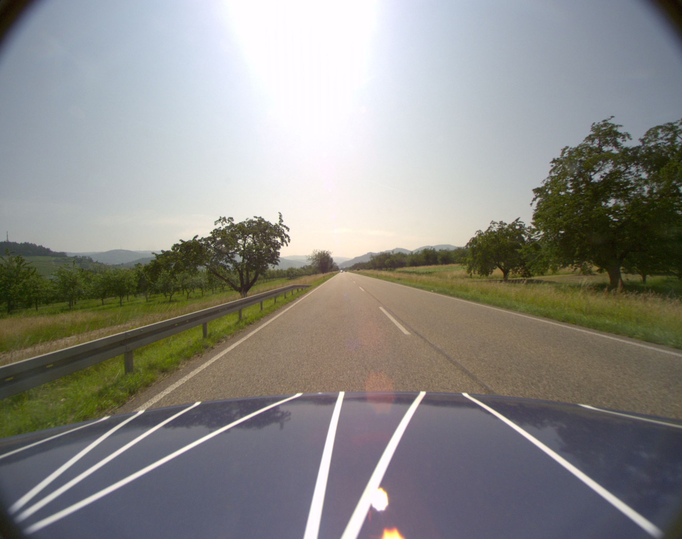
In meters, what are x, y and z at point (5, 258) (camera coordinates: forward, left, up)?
(31.31, 44.03, 1.85)

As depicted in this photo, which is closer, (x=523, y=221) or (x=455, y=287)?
(x=455, y=287)

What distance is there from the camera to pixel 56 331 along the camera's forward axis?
48.7 ft

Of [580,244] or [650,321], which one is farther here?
[580,244]

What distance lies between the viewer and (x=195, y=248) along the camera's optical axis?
51.2 feet

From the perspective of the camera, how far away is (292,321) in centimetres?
820

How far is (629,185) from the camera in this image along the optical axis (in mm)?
17799

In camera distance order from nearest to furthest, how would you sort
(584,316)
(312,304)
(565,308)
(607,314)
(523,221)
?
(607,314)
(584,316)
(565,308)
(312,304)
(523,221)

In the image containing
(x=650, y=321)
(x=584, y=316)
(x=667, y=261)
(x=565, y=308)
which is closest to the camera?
(x=650, y=321)

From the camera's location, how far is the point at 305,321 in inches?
319

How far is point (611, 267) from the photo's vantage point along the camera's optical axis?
16301 mm

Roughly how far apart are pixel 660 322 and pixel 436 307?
5780 mm

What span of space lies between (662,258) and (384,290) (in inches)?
700

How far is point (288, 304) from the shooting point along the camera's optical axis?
39.6 feet

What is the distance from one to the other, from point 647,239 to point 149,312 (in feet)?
124

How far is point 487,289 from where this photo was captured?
13.9 metres

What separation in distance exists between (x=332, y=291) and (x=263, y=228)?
772 cm

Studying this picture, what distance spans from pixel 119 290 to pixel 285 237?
22.1m

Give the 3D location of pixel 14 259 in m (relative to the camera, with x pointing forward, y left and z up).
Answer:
(32.44, 44.41, 1.73)

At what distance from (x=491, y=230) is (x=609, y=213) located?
590 inches

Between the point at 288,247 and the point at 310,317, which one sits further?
the point at 288,247

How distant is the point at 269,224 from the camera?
1928 centimetres

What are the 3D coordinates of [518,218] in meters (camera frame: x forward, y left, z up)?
(28.93, -21.30, 6.51)
